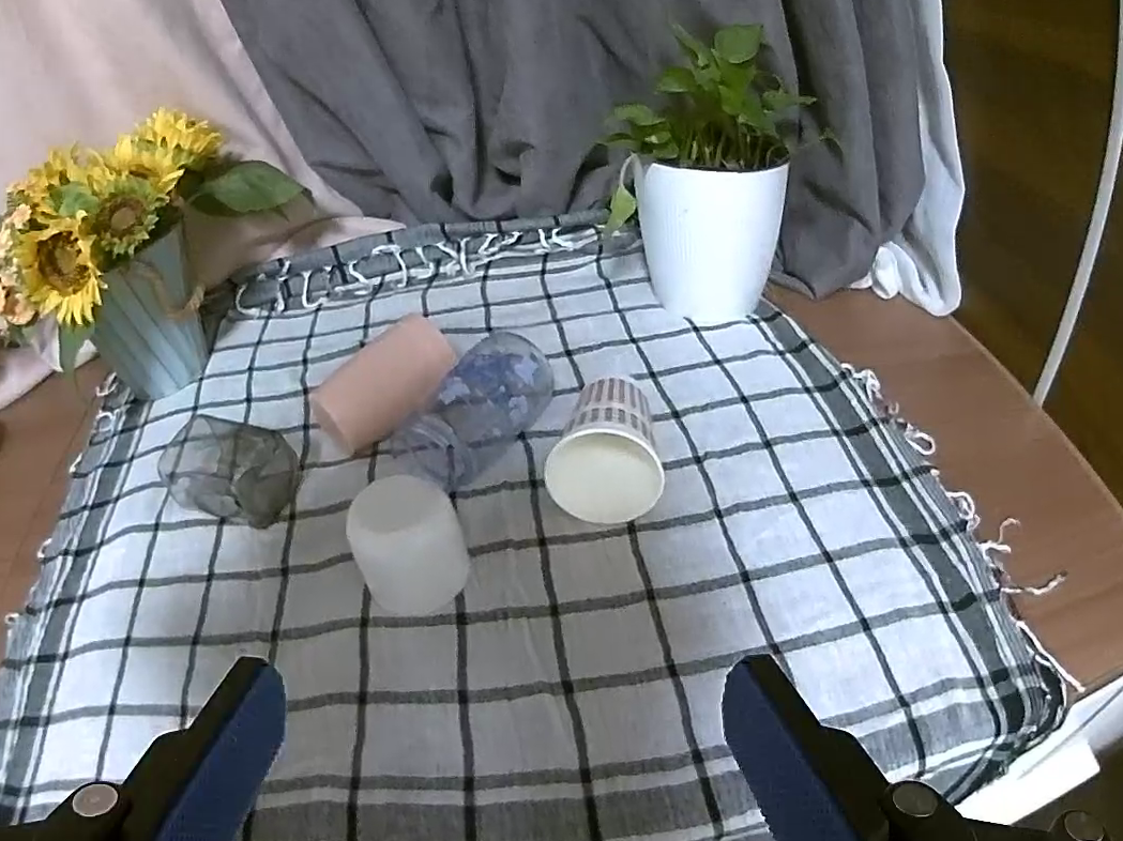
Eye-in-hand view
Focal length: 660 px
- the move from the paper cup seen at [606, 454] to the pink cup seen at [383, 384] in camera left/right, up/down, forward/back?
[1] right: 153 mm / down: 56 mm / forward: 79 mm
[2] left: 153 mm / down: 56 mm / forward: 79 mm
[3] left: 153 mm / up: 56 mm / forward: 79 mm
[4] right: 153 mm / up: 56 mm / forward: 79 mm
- [3]
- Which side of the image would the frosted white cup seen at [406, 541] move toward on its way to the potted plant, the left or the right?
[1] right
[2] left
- [1]
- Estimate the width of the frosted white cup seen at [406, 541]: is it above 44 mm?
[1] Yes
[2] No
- [1]
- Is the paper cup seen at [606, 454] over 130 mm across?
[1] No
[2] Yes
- [1]
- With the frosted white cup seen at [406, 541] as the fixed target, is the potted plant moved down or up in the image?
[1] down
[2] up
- [1]
